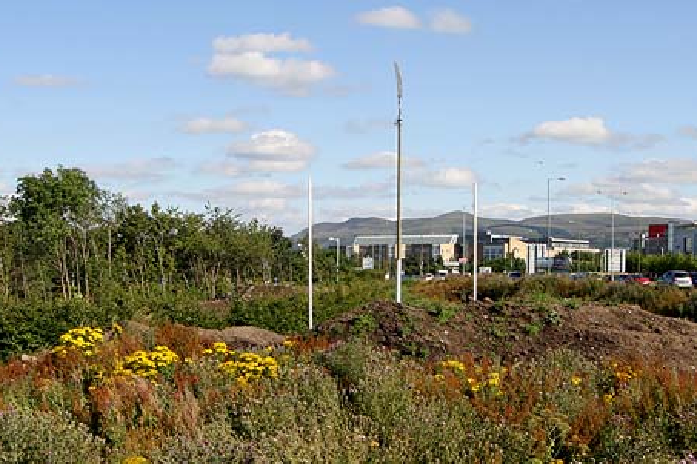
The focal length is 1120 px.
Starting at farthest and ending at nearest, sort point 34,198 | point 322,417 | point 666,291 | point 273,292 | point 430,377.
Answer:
point 34,198 > point 273,292 > point 666,291 > point 430,377 > point 322,417

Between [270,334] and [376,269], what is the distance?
1960 cm

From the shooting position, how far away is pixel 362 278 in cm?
3382

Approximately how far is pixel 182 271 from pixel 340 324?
53.5ft

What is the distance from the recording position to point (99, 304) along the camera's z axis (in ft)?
75.2

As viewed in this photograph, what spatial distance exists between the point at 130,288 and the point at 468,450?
19.5m

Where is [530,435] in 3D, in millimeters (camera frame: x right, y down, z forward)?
(1366, 1536, 8338)

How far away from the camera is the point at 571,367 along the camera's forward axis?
12.0 m

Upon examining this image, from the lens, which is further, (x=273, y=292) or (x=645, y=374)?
(x=273, y=292)

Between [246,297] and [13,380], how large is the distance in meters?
17.9

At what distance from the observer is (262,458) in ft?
20.2

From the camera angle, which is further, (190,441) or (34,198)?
(34,198)

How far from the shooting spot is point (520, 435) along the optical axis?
822 centimetres

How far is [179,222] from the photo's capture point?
34.4 metres

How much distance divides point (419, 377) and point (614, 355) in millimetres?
5363

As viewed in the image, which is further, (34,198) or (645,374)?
(34,198)

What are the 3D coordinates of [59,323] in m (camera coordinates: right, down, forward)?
(-5.44, 1.74, 21.16)

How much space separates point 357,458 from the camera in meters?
7.64

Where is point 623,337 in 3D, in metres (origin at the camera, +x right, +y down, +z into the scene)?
(3.97, 1.52, 16.04)

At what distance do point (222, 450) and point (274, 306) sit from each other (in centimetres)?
1884

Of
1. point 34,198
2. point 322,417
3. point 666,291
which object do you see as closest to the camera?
point 322,417

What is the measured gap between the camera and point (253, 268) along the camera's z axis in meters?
35.4

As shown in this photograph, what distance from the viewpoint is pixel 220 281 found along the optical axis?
3259cm
